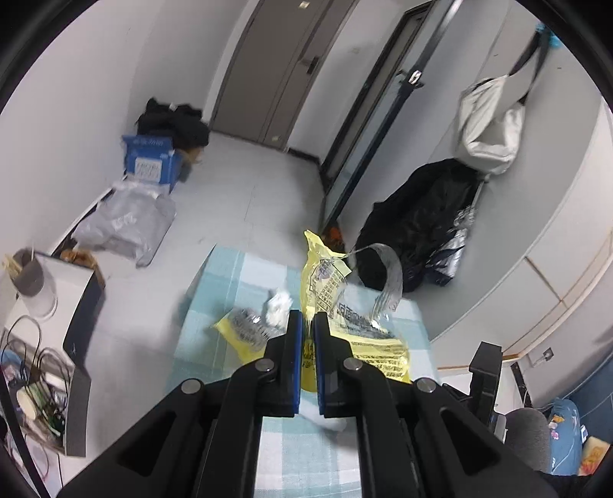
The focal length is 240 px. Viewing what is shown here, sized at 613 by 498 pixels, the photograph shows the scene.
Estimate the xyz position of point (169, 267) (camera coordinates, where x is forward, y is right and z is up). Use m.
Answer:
(0.790, -0.519, -0.024)

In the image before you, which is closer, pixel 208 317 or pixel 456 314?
pixel 208 317

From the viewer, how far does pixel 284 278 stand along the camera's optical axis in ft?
1.289

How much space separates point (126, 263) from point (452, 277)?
3.507 feet

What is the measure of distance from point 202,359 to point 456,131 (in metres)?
0.659

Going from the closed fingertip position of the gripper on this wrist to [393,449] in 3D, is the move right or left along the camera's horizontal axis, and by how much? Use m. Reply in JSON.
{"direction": "right", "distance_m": 0.020}

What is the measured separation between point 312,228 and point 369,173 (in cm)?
47.0

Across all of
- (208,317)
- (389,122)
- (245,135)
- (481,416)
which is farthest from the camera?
(245,135)

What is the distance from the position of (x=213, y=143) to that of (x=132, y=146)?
1134mm

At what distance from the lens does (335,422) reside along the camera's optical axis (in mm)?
249

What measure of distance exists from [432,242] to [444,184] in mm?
153

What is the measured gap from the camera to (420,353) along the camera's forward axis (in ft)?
1.279

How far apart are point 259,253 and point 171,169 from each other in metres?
0.632

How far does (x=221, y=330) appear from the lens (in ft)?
0.728

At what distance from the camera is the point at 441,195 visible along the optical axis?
0.490 metres

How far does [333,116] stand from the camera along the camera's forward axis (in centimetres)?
206.9

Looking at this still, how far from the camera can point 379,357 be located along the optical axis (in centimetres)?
11.9

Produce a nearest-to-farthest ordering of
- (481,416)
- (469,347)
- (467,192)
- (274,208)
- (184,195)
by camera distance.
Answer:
1. (481,416)
2. (467,192)
3. (469,347)
4. (184,195)
5. (274,208)

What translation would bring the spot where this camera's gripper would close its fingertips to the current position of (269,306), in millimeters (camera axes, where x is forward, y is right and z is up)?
(191, -51, -27)

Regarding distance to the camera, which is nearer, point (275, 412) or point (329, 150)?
point (275, 412)

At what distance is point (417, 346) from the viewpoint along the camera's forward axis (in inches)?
15.78

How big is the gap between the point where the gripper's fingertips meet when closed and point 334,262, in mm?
52

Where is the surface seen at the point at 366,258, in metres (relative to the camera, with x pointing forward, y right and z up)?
(0.726, 0.190, 0.008)

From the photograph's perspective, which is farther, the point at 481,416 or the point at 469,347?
the point at 469,347

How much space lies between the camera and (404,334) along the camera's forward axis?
41.0 cm

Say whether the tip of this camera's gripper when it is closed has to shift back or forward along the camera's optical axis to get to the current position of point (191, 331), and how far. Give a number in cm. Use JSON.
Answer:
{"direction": "forward", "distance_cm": 13.0}

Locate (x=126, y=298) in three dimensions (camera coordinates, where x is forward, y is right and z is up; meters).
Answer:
(0.617, -0.604, -0.126)
